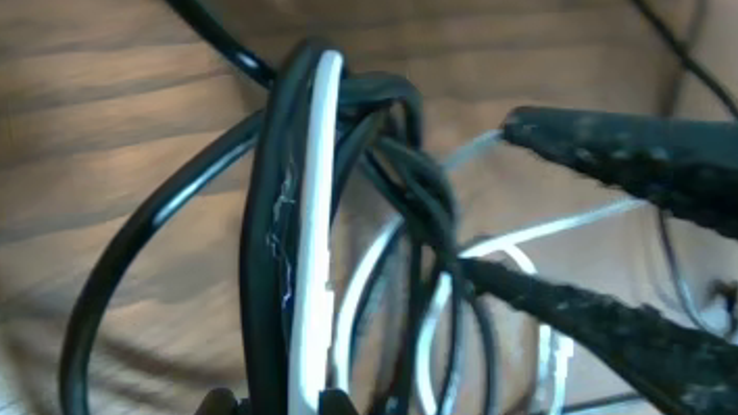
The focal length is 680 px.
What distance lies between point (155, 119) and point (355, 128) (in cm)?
4.8

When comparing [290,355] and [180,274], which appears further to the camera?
[180,274]

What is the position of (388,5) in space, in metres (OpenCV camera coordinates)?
(0.005, -0.060, 0.203)

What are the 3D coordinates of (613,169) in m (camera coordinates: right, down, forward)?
(0.047, -0.007, 0.138)

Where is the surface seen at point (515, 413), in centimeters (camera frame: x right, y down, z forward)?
(5.5, 7.9, 27.0)

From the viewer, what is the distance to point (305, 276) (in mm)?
81

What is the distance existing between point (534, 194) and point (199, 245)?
159mm

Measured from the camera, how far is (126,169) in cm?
13.9

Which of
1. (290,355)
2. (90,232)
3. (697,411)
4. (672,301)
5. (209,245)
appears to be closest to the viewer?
(290,355)

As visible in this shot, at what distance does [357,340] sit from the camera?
192 mm

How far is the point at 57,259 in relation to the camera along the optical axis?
128 millimetres

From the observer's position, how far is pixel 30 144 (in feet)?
0.402

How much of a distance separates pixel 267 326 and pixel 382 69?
0.134m

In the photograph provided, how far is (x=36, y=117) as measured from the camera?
0.123m

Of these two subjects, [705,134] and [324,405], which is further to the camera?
[705,134]

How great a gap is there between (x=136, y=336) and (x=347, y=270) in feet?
0.211

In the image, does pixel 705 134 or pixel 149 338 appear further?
pixel 149 338

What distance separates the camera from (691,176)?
0.451ft

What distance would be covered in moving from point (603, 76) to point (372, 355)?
18.8 centimetres

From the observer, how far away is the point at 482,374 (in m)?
0.248

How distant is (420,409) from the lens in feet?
0.707

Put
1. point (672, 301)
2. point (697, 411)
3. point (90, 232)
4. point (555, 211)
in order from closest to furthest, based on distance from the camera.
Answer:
point (697, 411) < point (90, 232) < point (555, 211) < point (672, 301)

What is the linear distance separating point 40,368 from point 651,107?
327 mm
